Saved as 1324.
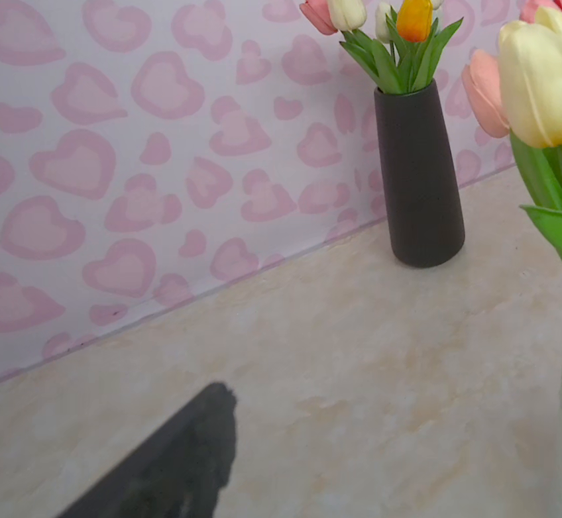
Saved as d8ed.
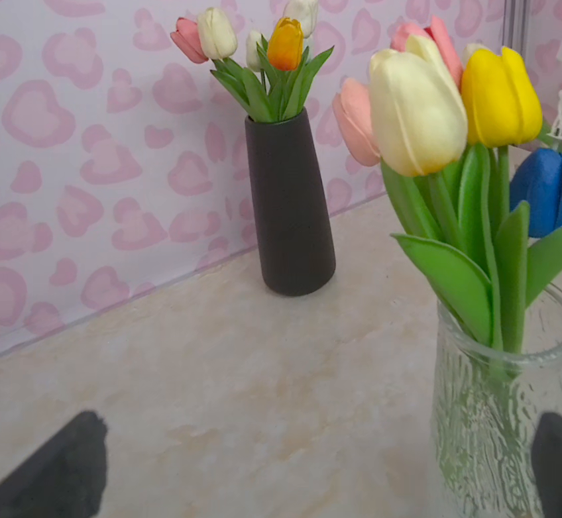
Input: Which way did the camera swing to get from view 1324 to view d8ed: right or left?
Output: right
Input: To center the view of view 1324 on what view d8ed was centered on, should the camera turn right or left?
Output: right
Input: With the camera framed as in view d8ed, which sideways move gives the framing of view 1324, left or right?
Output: left
